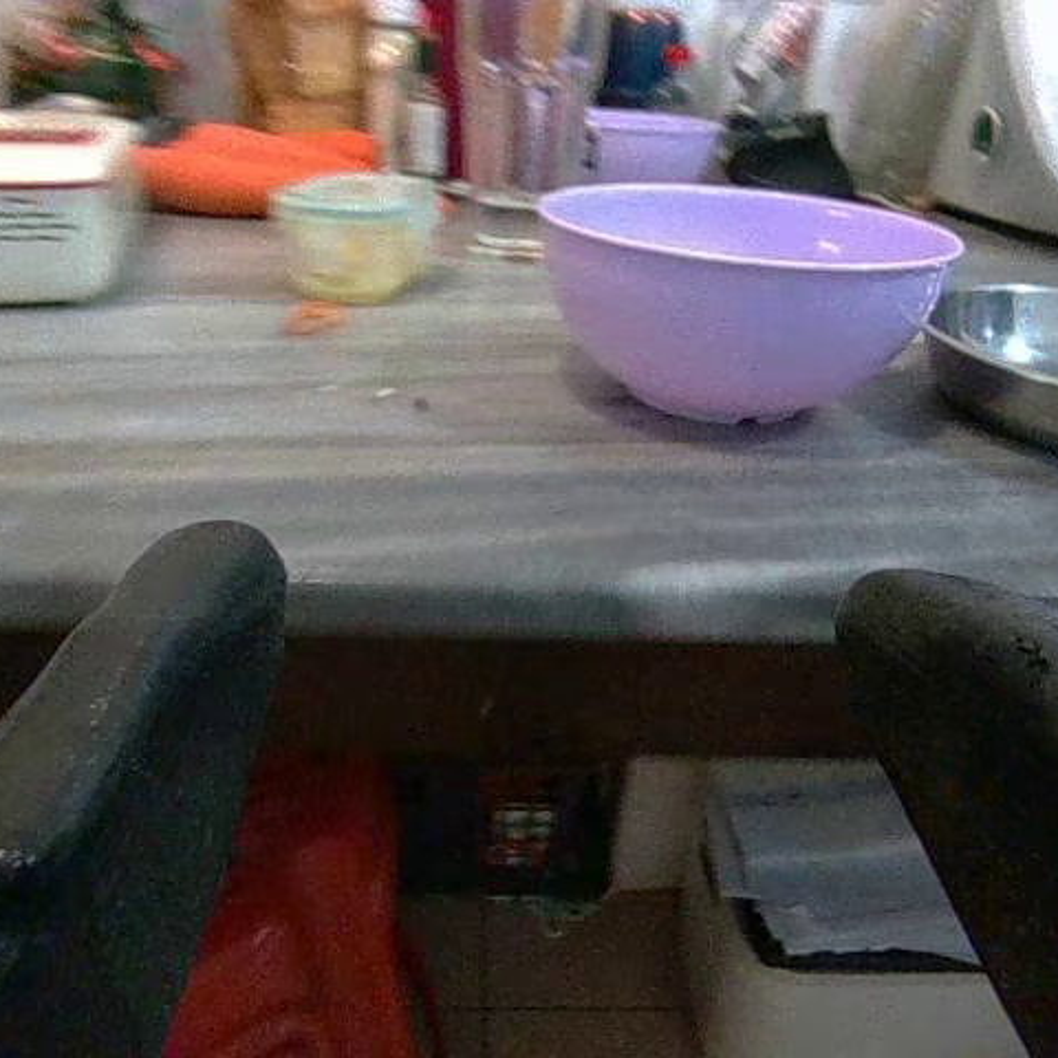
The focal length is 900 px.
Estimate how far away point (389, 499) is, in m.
0.255
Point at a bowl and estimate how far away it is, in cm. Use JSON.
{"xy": [748, 298], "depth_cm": 25.6}
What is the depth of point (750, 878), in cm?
70.2
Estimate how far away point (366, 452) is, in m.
0.280
